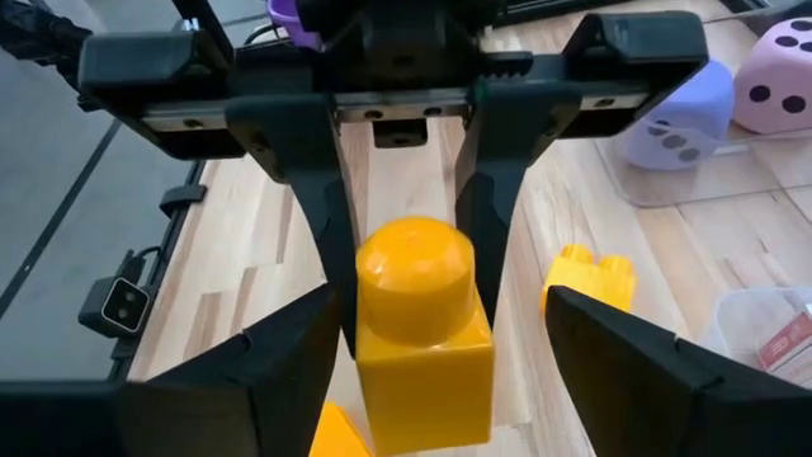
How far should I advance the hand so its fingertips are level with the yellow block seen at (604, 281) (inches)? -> To be level with the yellow block seen at (604, 281), the gripper must still advance 7.7 inches.
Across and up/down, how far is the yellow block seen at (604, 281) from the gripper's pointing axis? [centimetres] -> The alignment correction needed for the yellow block seen at (604, 281) in the tool frame is 14.5 centimetres right and 9.6 centimetres down.
